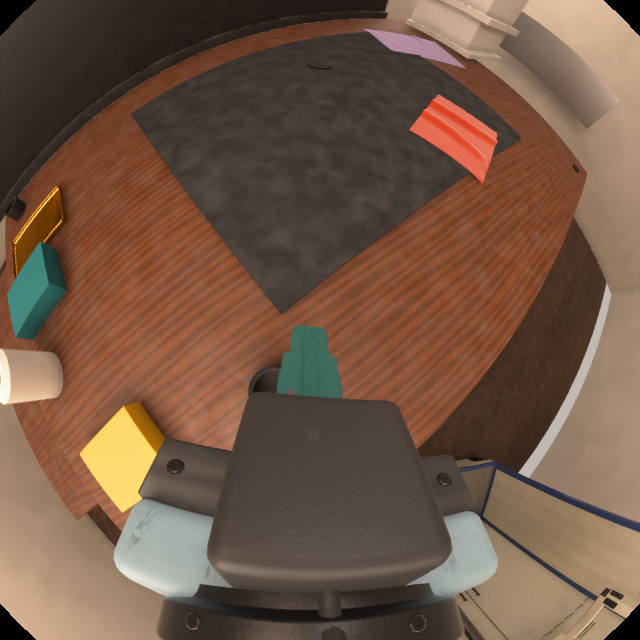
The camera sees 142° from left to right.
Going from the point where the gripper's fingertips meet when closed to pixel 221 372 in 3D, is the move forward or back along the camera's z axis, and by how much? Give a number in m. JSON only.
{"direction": "forward", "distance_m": 0.167}

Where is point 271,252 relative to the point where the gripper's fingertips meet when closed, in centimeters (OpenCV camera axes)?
(-6.3, -10.9, 19.1)

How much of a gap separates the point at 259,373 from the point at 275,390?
59 mm

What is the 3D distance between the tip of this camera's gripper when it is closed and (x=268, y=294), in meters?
0.20

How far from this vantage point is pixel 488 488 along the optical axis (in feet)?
2.91

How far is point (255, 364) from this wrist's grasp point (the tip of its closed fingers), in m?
0.20

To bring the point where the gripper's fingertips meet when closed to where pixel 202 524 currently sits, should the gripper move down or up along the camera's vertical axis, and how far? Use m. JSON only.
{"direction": "down", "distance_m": 0.029}

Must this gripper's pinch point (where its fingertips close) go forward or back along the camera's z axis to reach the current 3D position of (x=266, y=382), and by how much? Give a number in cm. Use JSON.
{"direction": "forward", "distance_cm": 16.8}

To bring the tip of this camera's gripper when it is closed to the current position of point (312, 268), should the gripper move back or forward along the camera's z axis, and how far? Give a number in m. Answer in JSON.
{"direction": "forward", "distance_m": 0.193}

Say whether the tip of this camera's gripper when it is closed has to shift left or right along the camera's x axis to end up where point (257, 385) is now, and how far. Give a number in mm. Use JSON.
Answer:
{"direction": "left", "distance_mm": 74}

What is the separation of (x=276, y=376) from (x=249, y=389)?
0.06m

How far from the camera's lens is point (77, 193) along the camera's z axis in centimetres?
34.6

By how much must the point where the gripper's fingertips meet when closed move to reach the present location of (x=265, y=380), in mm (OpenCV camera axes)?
(-66, 70, 168)

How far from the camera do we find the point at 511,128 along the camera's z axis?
485 millimetres

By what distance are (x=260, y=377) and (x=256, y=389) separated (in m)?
0.02

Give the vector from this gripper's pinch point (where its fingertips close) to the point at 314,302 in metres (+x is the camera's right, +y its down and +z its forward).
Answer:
(0.000, -0.036, 0.192)

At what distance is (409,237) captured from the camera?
38.8cm

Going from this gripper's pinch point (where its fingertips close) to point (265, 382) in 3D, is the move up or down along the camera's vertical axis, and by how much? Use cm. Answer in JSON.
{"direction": "down", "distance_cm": 7.3}

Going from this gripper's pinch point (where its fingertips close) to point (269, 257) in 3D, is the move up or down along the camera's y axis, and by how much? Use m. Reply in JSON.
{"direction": "up", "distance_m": 0.101}

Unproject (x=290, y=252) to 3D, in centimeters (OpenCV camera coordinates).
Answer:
(-4.3, -9.7, 36.1)
